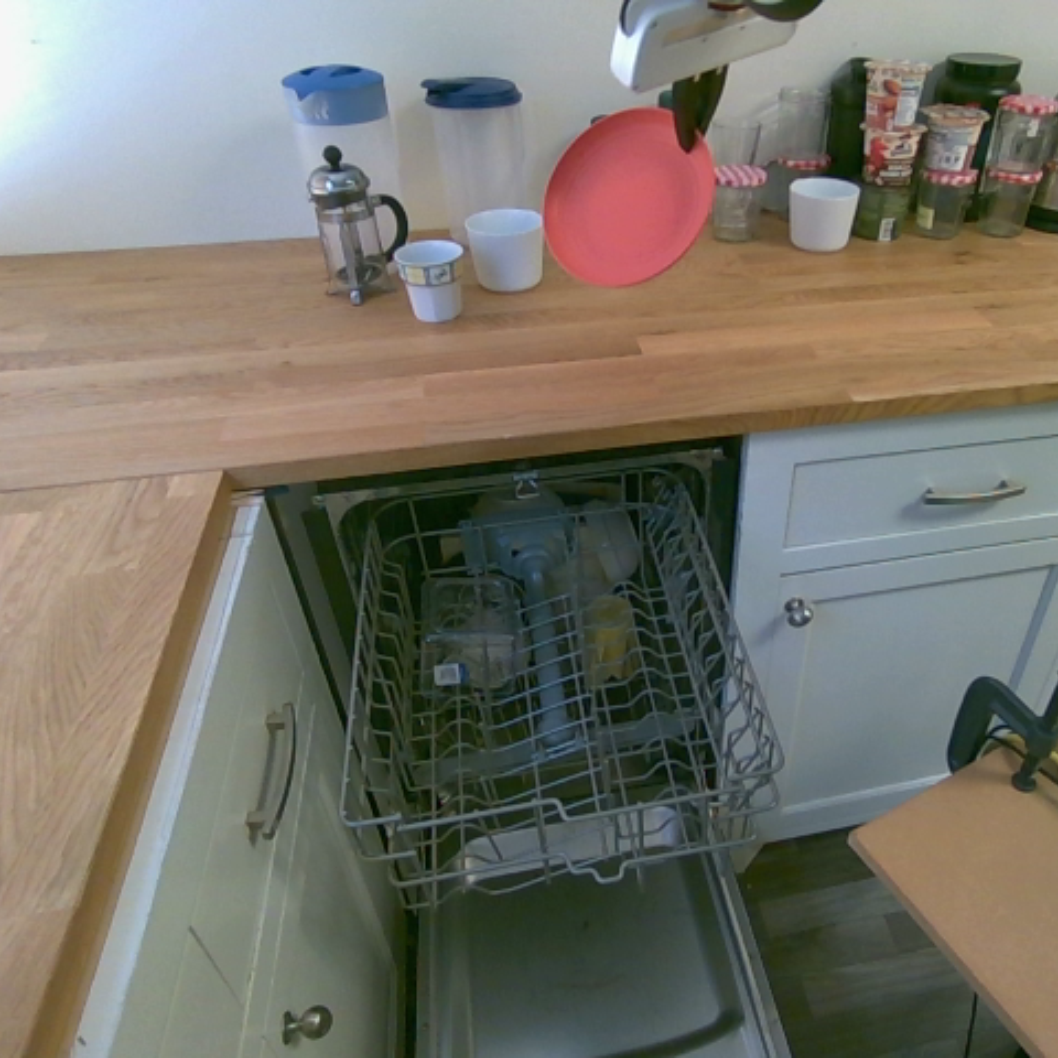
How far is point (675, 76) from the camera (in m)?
0.794
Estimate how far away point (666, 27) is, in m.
0.743
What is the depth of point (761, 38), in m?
0.820
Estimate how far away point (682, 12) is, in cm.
74.0
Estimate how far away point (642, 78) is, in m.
0.772
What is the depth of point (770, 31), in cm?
82.0
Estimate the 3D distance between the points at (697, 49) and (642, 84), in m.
0.061
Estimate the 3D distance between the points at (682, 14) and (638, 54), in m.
0.049
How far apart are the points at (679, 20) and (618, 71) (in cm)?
6.8
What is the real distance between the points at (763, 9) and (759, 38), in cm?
22.0
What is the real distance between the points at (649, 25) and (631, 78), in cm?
4.7
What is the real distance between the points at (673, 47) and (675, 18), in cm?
2.7
